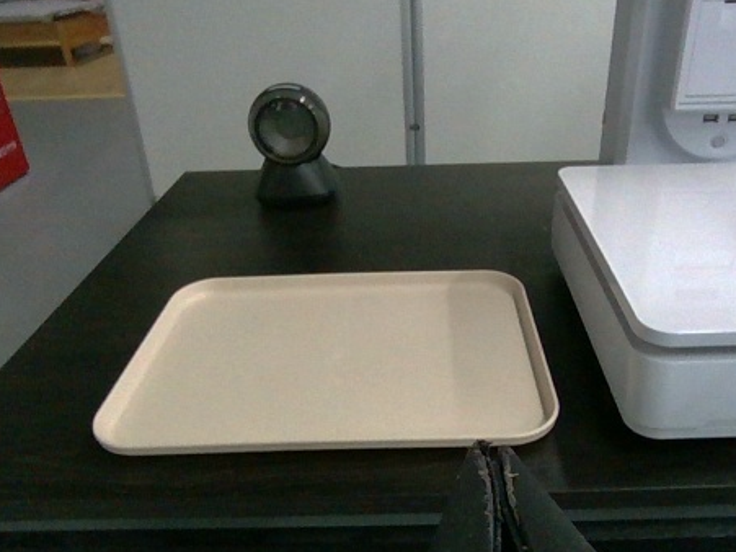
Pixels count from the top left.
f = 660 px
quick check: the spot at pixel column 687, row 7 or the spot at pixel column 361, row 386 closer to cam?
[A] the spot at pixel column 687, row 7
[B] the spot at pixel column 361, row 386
[B] the spot at pixel column 361, row 386

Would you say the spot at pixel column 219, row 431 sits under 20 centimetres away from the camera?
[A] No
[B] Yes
[A] No

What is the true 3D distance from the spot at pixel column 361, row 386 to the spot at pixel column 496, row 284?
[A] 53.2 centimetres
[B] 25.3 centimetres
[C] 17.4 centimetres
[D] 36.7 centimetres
[C] 17.4 centimetres

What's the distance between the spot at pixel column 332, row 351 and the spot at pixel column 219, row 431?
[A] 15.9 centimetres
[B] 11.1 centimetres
[B] 11.1 centimetres

